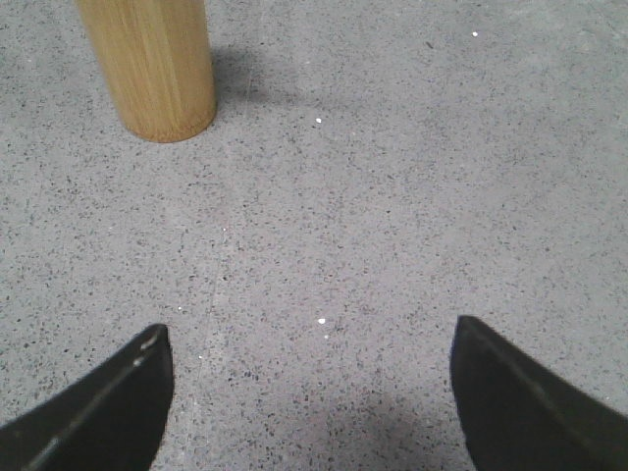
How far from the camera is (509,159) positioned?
1.318 feet

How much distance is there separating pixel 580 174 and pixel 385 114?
166 millimetres

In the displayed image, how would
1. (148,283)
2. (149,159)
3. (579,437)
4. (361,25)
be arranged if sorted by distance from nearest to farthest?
(579,437) → (148,283) → (149,159) → (361,25)

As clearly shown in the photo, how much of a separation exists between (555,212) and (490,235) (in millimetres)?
61

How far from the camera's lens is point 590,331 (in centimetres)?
32.2

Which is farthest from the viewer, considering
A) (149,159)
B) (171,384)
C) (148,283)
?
(149,159)

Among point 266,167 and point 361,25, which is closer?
point 266,167

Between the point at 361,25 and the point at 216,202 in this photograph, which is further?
the point at 361,25

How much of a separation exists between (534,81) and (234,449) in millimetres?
408

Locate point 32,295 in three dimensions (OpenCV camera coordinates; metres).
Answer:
(-0.175, 0.045, 0.306)

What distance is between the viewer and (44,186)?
0.351 meters

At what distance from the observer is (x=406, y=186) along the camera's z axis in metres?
0.378

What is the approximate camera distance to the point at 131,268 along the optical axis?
0.322 metres

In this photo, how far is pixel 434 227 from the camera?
35.9cm

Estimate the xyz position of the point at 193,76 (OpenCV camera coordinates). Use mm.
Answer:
(-82, -103, 339)

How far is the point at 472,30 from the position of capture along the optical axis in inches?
19.46

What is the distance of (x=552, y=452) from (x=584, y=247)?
330mm

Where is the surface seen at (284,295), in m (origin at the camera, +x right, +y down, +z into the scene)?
(-0.018, 0.047, 0.319)

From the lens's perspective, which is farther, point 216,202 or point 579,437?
point 216,202

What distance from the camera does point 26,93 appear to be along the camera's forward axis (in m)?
0.399

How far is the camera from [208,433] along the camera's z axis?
271 mm

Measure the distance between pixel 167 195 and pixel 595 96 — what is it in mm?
394

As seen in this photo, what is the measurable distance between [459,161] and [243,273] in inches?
7.86
